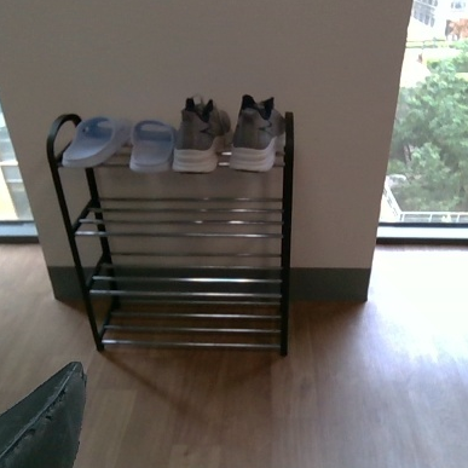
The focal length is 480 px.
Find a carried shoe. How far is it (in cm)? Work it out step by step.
Location: (259, 136)
Edge pixels: (254, 170), (264, 100)
Apparent size = sqrt((264 - 254)^2 + (170 - 100)^2) = 71 px
Physical size ≈ 15.2 cm
Distance from the camera = focal length * physical size / apparent size = 480 * 15.2 / 71 = 102.8 cm
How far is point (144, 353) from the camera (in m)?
1.211
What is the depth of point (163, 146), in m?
1.058
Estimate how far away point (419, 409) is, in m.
1.052
